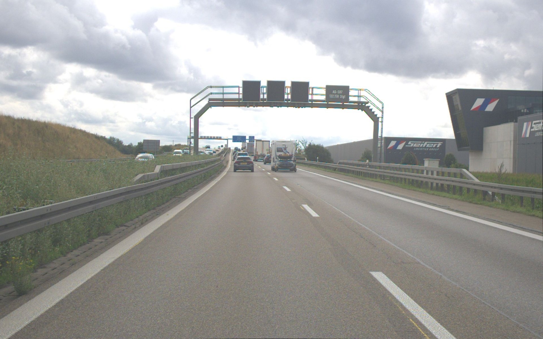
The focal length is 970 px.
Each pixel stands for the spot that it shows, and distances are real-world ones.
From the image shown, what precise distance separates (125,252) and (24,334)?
280 inches

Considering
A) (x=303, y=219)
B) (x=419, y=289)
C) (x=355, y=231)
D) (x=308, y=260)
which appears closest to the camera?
(x=419, y=289)

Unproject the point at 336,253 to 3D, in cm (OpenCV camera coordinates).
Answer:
(107, 139, 1553)

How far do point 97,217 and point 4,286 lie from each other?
6316 millimetres

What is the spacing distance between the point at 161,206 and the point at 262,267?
559 inches

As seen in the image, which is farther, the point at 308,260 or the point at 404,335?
the point at 308,260

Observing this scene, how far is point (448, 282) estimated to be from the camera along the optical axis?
39.9 ft

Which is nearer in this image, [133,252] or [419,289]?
[419,289]

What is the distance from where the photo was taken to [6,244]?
11137mm

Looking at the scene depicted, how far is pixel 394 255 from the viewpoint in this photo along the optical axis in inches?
605

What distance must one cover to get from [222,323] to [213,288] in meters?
2.38

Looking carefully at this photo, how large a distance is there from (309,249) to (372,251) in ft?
3.47

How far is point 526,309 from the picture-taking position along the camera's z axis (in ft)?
32.9

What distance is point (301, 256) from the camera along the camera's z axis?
1489 centimetres

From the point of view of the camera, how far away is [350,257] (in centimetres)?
1499

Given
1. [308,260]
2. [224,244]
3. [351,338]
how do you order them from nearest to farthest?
[351,338] → [308,260] → [224,244]

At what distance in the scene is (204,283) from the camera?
11.7 m

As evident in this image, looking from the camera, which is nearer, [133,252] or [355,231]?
[133,252]

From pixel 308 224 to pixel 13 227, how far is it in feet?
37.2

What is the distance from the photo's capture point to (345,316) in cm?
940

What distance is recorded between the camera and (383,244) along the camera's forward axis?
17335 mm

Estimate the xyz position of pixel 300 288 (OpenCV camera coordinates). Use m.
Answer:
(0.36, 1.43, 11.36)

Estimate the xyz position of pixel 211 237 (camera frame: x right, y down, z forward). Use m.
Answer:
(-1.11, 1.35, 18.37)
